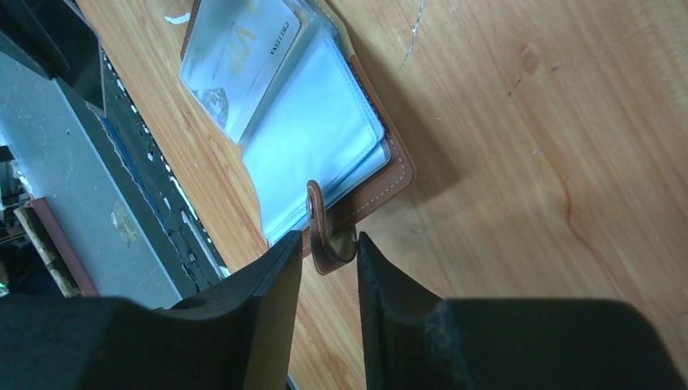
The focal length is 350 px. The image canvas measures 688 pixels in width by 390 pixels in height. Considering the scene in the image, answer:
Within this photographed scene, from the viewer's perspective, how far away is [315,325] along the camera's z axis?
24.5 cm

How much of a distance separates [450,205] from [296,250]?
0.229 feet

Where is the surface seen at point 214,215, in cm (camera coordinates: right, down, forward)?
(-10.0, 1.8, 27.6)

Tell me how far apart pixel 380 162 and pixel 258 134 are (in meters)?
0.086

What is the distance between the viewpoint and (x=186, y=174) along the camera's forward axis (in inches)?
11.00

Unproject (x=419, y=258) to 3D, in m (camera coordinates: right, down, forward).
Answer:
(0.038, 0.032, 0.171)

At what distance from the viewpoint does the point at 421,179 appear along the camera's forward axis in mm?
155

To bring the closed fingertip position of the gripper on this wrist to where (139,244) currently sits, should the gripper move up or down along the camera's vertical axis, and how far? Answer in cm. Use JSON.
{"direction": "down", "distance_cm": 3.9}

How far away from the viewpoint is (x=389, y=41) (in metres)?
0.141

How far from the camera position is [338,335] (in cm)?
23.3

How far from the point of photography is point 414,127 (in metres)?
0.148

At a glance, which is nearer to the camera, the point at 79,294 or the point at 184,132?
the point at 184,132

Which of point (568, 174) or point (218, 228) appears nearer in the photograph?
point (568, 174)

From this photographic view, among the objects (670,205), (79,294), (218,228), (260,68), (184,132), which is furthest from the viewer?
(79,294)

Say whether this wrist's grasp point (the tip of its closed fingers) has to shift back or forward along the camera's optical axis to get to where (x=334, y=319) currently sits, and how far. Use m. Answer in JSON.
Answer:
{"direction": "forward", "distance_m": 0.081}

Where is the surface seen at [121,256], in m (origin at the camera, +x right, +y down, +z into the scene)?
(-0.289, 0.083, 0.455)

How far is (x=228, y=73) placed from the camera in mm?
185

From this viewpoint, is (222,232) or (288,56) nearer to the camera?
(288,56)

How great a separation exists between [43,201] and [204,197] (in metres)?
0.510

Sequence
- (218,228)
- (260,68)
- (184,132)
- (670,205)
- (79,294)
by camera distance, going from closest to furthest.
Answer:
(670,205) → (260,68) → (184,132) → (218,228) → (79,294)

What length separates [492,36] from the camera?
0.119m

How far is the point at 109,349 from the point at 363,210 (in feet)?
0.366

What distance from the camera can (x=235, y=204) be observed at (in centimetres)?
25.1

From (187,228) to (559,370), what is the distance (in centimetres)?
32.6

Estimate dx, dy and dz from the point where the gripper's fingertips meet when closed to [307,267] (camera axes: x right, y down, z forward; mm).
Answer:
(-16, 29, 79)

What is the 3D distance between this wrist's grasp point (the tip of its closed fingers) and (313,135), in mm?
46

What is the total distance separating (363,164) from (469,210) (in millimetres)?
50
